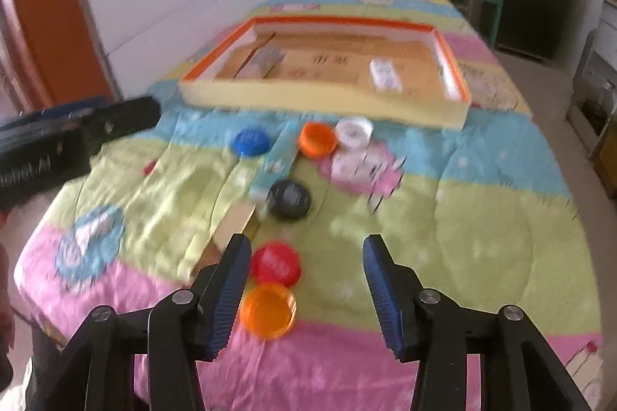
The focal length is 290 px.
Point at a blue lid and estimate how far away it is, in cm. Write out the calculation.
Location: (253, 142)
Opposite edges: (232, 142), (270, 142)
Size in pixels = 270 - 232 = 38 px
Real size ≈ 3.3 cm
Depth = focal length · real size / size in pixels = 290 · 3.3 / 38 = 25.2 cm
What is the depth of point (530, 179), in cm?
20.2
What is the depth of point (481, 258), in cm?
16.0
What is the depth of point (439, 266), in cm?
16.1
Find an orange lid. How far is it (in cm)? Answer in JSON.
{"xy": [268, 306], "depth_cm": 14.5}
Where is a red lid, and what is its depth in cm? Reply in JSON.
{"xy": [276, 262], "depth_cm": 16.0}
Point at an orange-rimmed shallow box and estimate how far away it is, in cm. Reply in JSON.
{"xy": [344, 66], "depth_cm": 33.6}
